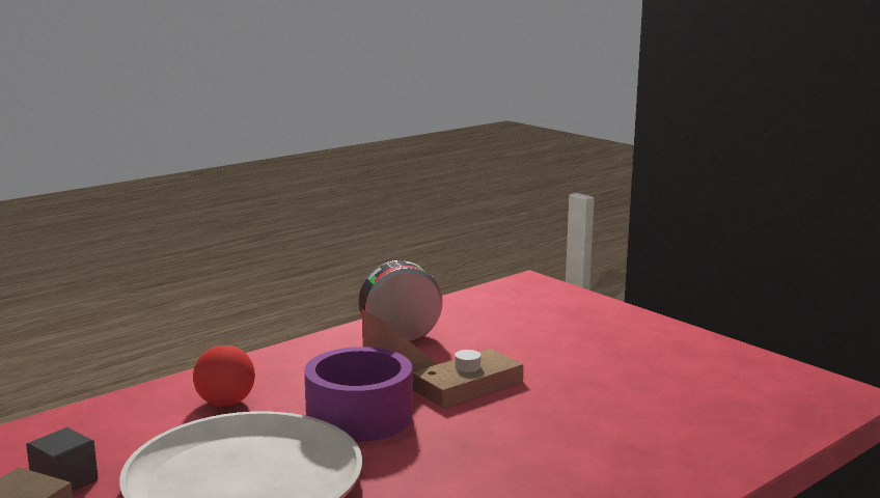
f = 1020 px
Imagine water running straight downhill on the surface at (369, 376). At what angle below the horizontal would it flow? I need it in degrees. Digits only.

90

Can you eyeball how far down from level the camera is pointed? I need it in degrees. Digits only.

17

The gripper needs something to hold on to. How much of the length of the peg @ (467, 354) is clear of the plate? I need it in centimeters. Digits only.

1.3

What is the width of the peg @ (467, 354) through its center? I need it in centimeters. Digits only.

2.5

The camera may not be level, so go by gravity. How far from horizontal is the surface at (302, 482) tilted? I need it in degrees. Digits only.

0

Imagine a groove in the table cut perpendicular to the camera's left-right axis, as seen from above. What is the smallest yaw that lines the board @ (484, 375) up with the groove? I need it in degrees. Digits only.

53

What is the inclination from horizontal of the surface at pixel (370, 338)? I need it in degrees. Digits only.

90

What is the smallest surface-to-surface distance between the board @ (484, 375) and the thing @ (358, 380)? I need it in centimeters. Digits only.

2.3

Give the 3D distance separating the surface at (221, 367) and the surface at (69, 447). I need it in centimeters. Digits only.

16.0

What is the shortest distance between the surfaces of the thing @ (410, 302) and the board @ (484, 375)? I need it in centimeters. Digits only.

8.1

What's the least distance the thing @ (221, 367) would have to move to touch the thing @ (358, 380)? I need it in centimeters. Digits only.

5.3

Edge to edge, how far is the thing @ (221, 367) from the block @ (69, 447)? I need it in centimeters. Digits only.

12.7

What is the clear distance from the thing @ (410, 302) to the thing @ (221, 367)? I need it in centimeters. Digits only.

14.9

